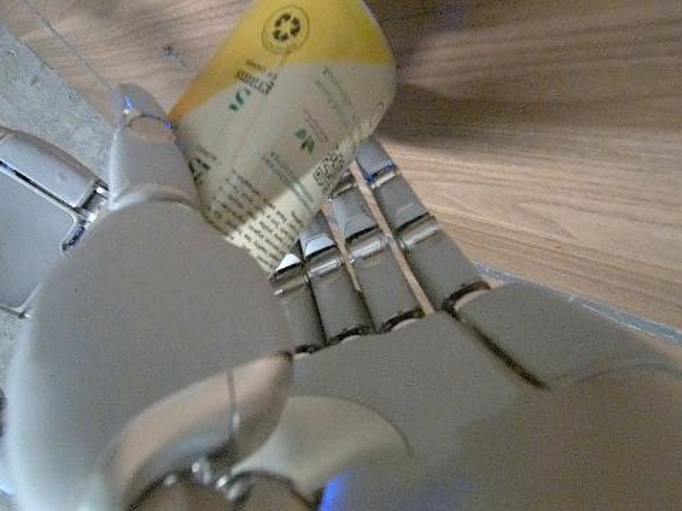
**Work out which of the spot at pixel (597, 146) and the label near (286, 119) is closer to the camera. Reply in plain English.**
Between the spot at pixel (597, 146) and the label near (286, 119), the one that comes first in depth is the label near (286, 119).

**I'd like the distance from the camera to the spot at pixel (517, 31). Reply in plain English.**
The scene depth at the spot at pixel (517, 31) is 13.6 centimetres.

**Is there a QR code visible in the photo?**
Yes, there is.

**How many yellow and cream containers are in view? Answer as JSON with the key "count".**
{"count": 1}

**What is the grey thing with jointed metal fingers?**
A robot hand

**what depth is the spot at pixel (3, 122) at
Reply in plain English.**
From the lens, the spot at pixel (3, 122) is about 48.9 centimetres away.

